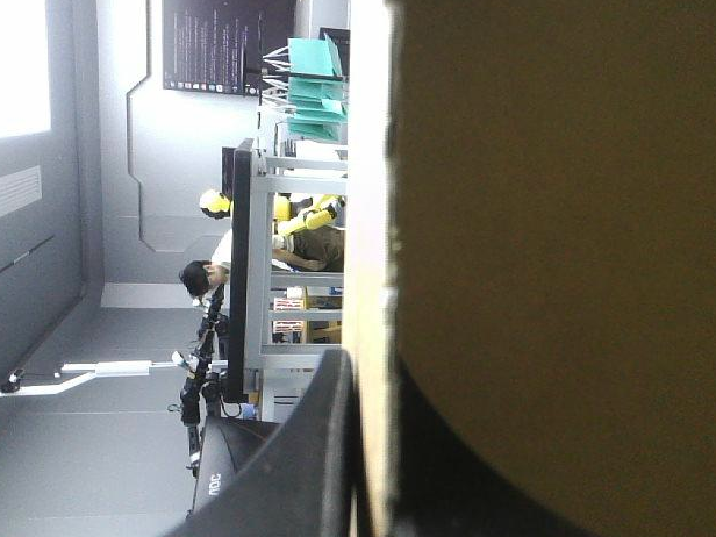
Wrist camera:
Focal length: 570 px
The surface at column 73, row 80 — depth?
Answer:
162.0 inches.
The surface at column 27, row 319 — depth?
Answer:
147.5 inches.
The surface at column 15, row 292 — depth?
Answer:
141.5 inches.
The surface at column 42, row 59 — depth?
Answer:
146.8 inches.
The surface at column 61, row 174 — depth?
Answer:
159.0 inches.
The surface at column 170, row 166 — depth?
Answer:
172.3 inches.
